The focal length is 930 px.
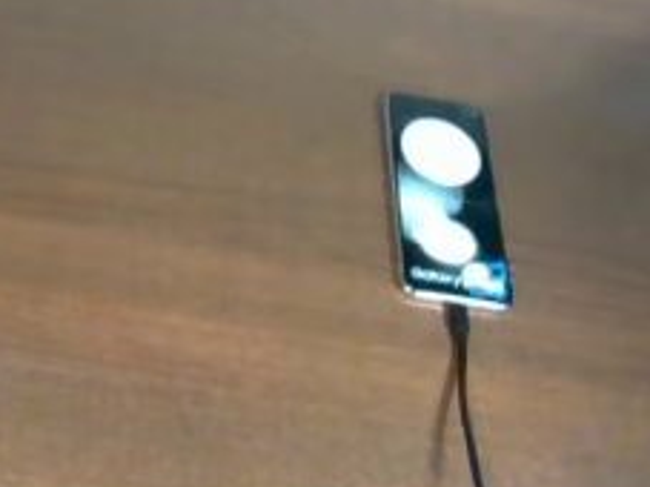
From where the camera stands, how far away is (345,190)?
626mm

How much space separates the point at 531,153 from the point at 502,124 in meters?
0.029

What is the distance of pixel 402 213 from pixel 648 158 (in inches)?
8.53

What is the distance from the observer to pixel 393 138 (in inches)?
26.02

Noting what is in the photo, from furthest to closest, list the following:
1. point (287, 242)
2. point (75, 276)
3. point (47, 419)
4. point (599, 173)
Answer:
point (599, 173) → point (287, 242) → point (75, 276) → point (47, 419)

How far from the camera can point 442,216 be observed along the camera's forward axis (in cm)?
63.5

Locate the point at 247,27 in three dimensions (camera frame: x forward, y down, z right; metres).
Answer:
(0.687, -0.158, -0.058)

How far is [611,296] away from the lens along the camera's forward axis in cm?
65.0

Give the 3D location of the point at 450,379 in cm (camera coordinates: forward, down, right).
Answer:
(57.1, 7.9, 6.9)

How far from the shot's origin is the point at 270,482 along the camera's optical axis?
1.621 feet

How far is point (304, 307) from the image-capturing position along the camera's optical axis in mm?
564

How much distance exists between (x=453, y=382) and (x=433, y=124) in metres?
0.196

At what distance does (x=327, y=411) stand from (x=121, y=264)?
144 mm

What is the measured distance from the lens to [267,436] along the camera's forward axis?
20.01 inches

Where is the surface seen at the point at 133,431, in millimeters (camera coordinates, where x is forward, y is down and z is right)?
(482, 99, -101)

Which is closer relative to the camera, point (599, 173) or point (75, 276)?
point (75, 276)

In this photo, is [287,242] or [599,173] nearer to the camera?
[287,242]

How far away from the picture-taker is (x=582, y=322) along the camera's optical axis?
63.0 centimetres

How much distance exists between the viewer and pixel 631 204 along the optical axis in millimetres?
706

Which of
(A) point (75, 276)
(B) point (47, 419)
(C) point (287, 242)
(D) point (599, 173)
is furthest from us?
(D) point (599, 173)

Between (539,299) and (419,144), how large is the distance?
0.128 metres

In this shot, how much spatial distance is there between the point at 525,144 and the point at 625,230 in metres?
0.088
